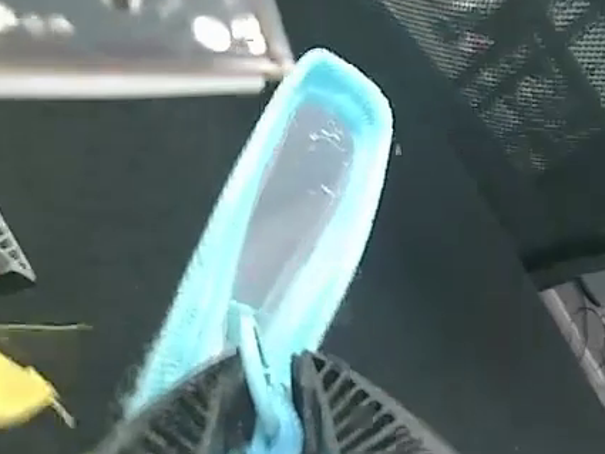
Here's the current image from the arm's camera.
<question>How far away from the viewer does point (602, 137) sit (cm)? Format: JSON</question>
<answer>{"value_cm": 47.4}</answer>
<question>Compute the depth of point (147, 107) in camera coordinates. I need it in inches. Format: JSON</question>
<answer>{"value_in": 15.6}</answer>
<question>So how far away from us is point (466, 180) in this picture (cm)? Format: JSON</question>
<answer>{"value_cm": 49.7}</answer>
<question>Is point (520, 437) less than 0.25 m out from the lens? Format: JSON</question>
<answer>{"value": false}</answer>
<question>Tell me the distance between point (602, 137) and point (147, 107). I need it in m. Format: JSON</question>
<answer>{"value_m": 0.323}</answer>
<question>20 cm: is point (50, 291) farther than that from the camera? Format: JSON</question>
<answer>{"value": true}</answer>
